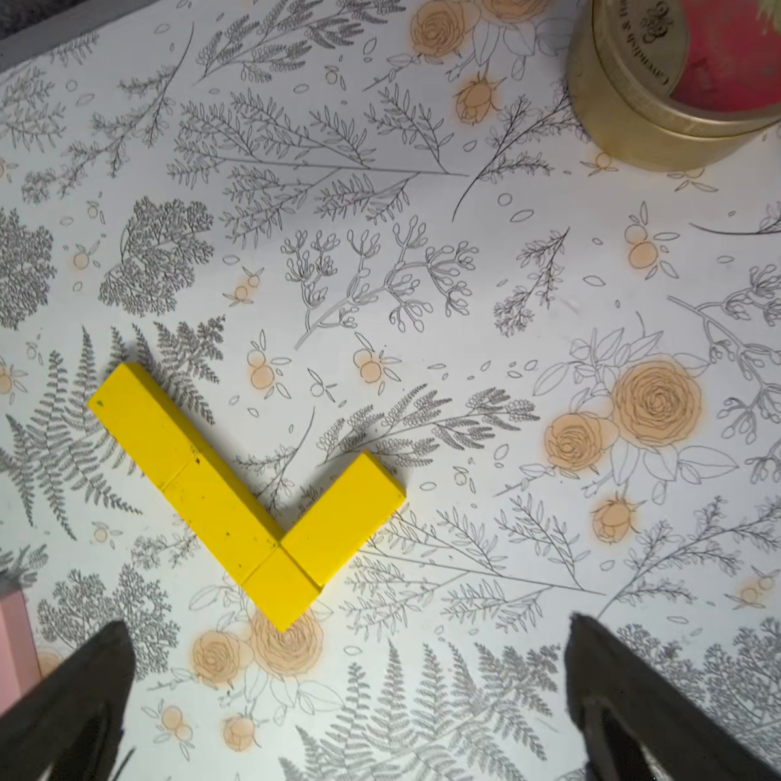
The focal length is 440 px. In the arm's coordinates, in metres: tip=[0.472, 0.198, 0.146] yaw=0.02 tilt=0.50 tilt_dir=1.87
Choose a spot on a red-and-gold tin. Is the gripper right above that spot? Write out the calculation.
Red-and-gold tin: at (695, 82)
Spot straight below the gripper: (384, 509)
Gap right in the picture ≈ 0.122 m
Gap up in the picture ≈ 0.166 m
Picture right, in the arm's axes = (cos(yaw), sin(yaw)) = (cos(0.02), sin(0.02)) = (1.000, 0.020)
Picture up, in the arm's axes = (-sin(yaw), cos(yaw)) = (-0.020, 1.000)
Move = gap right · picture right + gap up · picture up = 0.122 · (1.000, 0.020) + 0.166 · (-0.020, 1.000) = (0.119, 0.168) m
New position = tip + move = (0.472, 0.198) + (0.119, 0.168) = (0.591, 0.366) m
Distance to move = √(0.119² + 0.168²) = 0.206 m
Lined up (within 0.02 m)? 0.206 ≥ 0.02, so no
